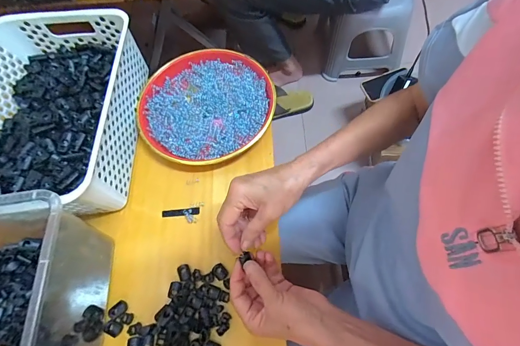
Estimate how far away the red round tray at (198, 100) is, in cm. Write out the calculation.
Edge pixels: (137, 105), (275, 105)
Physical span ~ 23.0 cm
Span in the image = 275 - 137 = 138 px
Focal length ~ 290 px
Distance = focal length * physical span / span in the image = 290 * 23.0 / 138 = 48.3 cm
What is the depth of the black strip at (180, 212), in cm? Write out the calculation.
Edge pixels: (161, 214), (199, 210)
Physical span ~ 5.6 cm
Span in the image = sqrt((199 - 161)**2 + (214 - 210)**2) = 38 px
Distance = focal length * physical span / span in the image = 290 * 5.6 / 38 = 42.7 cm
